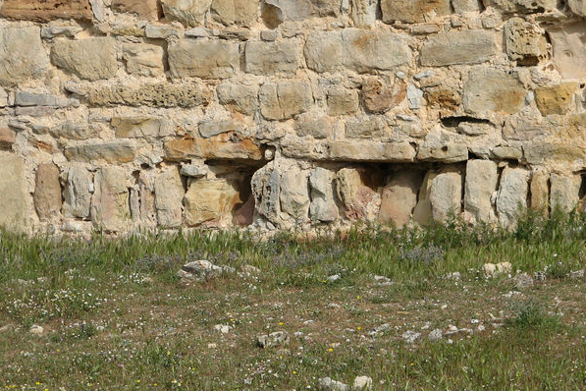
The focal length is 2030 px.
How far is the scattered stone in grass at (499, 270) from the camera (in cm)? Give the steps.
Edge pixels: (482, 269), (512, 267)
Physical size ≈ 16.3 cm
Apparent size = √((512 − 482)² + (269 − 267)²) = 30 px
Distance from the camera = focal length × physical size ÷ apparent size = 2030 × 16.3 ÷ 30 = 1103.0 cm
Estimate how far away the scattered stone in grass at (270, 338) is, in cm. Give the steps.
Edge pixels: (255, 342), (289, 337)
Physical size ≈ 15.8 cm
Apparent size = √((289 − 255)² + (342 − 337)²) = 34 px
Distance from the camera = focal length × physical size ÷ apparent size = 2030 × 15.8 ÷ 34 = 943.4 cm
